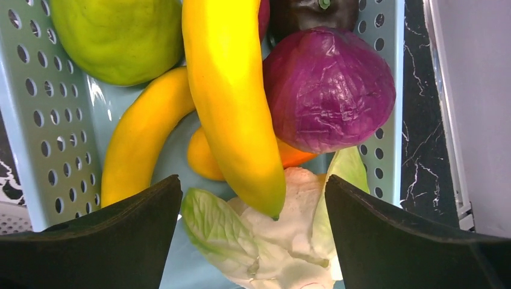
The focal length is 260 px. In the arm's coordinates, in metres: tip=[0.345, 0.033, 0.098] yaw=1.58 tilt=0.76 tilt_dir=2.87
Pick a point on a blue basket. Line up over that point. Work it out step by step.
Blue basket: pixel (36, 120)
Where the gripper would land: (252, 180)
Offset right in the image ≈ -0.106 m
Offset up in the image ≈ 0.036 m
Image right, in the arm's axes = (cos(yaw), sin(yaw)) = (cos(1.58), sin(1.58)) = (-0.009, 1.000)
Image up, in the arm's axes = (-sin(yaw), cos(yaw)) = (-1.000, -0.009)
Move = offset right · image right + offset up · image up = -0.106 · (-0.009, 1.000) + 0.036 · (-1.000, -0.009) = (-0.035, -0.106) m
Goal = tip + move = (0.345, 0.033) + (-0.035, -0.106) = (0.310, -0.073) m
Distance to move = √((-0.035)² + (-0.106)²) = 0.112 m
Lined up to begin with (within 0.02 m)? 0.112 ≥ 0.02, so no
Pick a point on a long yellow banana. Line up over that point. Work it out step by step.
Long yellow banana: pixel (232, 102)
Where the gripper would land: (252, 180)
Offset right in the image ≈ -0.016 m
Offset up in the image ≈ 0.044 m
Image right, in the arm's axes = (cos(yaw), sin(yaw)) = (cos(1.58), sin(1.58)) = (-0.009, 1.000)
Image up, in the arm's axes = (-sin(yaw), cos(yaw)) = (-1.000, -0.009)
Move = offset right · image right + offset up · image up = -0.016 · (-0.009, 1.000) + 0.044 · (-1.000, -0.009) = (-0.044, -0.016) m
Goal = tip + move = (0.345, 0.033) + (-0.044, -0.016) = (0.301, 0.017) m
Distance to move = √((-0.044)² + (-0.016)²) = 0.047 m
Lined up to begin with (within 0.02 m)? 0.047 ≥ 0.02, so no
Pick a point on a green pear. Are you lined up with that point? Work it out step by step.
Green pear: pixel (117, 36)
Where the gripper would land: (252, 180)
Offset right in the image ≈ -0.066 m
Offset up in the image ≈ 0.076 m
Image right, in the arm's axes = (cos(yaw), sin(yaw)) = (cos(1.58), sin(1.58)) = (-0.009, 1.000)
Image up, in the arm's axes = (-sin(yaw), cos(yaw)) = (-1.000, -0.009)
Move = offset right · image right + offset up · image up = -0.066 · (-0.009, 1.000) + 0.076 · (-1.000, -0.009) = (-0.075, -0.067) m
Goal = tip + move = (0.345, 0.033) + (-0.075, -0.067) = (0.270, -0.034) m
Distance to move = √((-0.075)² + (-0.067)²) = 0.101 m
Lined up (within 0.02 m)? 0.101 ≥ 0.02, so no
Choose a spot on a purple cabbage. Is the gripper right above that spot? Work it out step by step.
Purple cabbage: pixel (328, 90)
Where the gripper would land: (252, 180)
Offset right in the image ≈ 0.031 m
Offset up in the image ≈ 0.050 m
Image right, in the arm's axes = (cos(yaw), sin(yaw)) = (cos(1.58), sin(1.58)) = (-0.009, 1.000)
Image up, in the arm's axes = (-sin(yaw), cos(yaw)) = (-1.000, -0.009)
Move = offset right · image right + offset up · image up = 0.031 · (-0.009, 1.000) + 0.050 · (-1.000, -0.009) = (-0.050, 0.031) m
Goal = tip + move = (0.345, 0.033) + (-0.050, 0.031) = (0.295, 0.064) m
Distance to move = √((-0.050)² + 0.031²) = 0.059 m
Lined up (within 0.02 m)? 0.059 ≥ 0.02, so no
